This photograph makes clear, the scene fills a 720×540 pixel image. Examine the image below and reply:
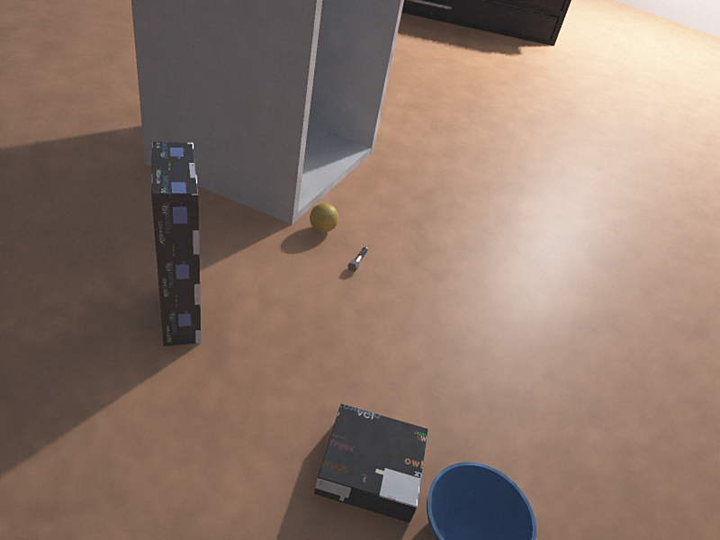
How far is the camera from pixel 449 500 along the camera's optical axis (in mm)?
466

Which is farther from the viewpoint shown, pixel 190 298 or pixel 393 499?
pixel 190 298

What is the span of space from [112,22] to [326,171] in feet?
2.554

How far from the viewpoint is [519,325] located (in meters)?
0.672

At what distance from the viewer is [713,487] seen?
53.2 cm

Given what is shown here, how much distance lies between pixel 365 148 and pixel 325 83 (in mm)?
129

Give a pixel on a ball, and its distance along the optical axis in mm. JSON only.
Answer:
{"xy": [324, 218], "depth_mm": 727}

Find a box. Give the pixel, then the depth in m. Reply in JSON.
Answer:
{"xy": [373, 463], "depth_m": 0.459}

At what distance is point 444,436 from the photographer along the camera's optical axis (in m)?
0.525

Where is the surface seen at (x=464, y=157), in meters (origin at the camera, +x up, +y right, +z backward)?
(0.212, 0.197, -1.022)

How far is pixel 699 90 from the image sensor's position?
168.1cm

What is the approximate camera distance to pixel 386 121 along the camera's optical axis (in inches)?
42.94

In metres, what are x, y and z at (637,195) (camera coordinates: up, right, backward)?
(0.139, 0.519, -1.018)

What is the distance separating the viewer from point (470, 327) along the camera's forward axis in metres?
0.654

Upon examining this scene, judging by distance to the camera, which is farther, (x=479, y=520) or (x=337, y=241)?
(x=337, y=241)

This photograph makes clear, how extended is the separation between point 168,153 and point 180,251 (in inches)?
3.60

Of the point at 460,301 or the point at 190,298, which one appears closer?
the point at 190,298

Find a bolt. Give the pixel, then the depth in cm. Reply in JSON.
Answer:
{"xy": [357, 259], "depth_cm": 70.3}

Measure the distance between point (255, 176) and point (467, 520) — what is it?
497 millimetres

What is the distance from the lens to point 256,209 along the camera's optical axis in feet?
2.520
